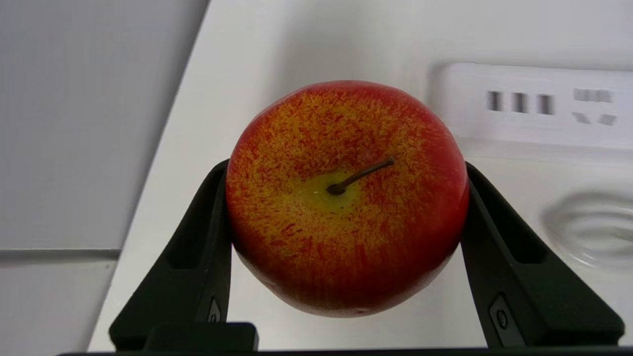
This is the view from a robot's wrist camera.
Which is at less depth: the spot at x=157, y=342 or the spot at x=79, y=337?
[A] the spot at x=79, y=337 [B] the spot at x=157, y=342
B
closer to camera: the spot at x=473, y=140 or the spot at x=322, y=187?
[A] the spot at x=473, y=140 [B] the spot at x=322, y=187
B
I need the actual distance from the spot at x=79, y=337 to the spot at x=475, y=330, not the on-screen one.
[A] 0.55 metres [B] 0.25 metres
B
Which has more distance from the camera: the spot at x=17, y=43 or the spot at x=437, y=42?
[A] the spot at x=437, y=42 [B] the spot at x=17, y=43
A
How far off is the spot at x=475, y=330 from whoever took this picture?
[A] 0.19 metres [B] 0.09 metres
A
